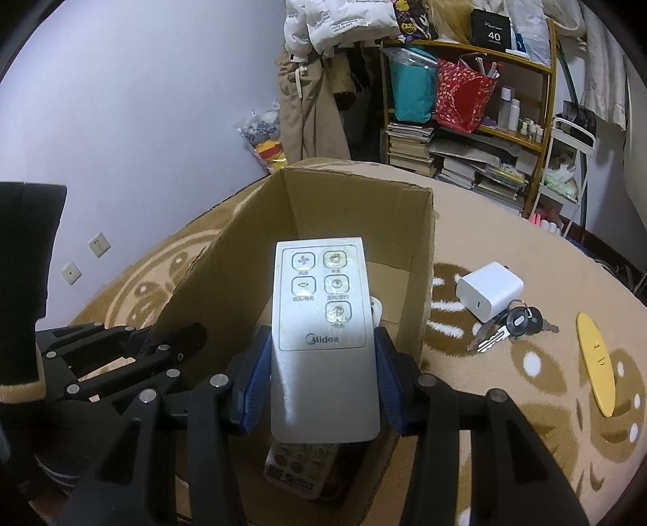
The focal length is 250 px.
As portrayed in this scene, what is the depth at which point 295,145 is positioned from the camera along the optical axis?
101.6cm

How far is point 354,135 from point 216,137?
0.659 metres

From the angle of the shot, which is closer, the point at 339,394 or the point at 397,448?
the point at 339,394

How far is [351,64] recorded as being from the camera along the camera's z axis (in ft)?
2.679

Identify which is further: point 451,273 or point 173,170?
point 173,170

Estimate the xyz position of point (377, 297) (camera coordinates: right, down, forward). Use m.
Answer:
(0.056, 0.029, 0.247)

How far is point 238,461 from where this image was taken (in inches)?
5.96

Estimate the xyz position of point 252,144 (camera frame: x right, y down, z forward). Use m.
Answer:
(-0.320, -0.573, 1.014)

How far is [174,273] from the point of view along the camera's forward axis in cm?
33.4

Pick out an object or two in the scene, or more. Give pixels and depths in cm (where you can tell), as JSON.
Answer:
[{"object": "white charger", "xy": [489, 295], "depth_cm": 19.7}, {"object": "white Midea remote", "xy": [324, 324], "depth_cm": 11.6}, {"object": "cluttered shelf", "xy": [465, 134]}, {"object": "open cardboard box", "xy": [356, 202], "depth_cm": 22.5}]

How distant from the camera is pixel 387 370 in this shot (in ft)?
0.285

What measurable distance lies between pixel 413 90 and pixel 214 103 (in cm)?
84.8

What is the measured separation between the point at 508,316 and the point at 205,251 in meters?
0.276

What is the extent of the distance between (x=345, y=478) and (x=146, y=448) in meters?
0.163

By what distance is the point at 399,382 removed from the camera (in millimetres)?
76

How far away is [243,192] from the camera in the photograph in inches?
19.09

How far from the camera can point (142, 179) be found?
0.813 m

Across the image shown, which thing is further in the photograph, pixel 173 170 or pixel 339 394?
pixel 173 170
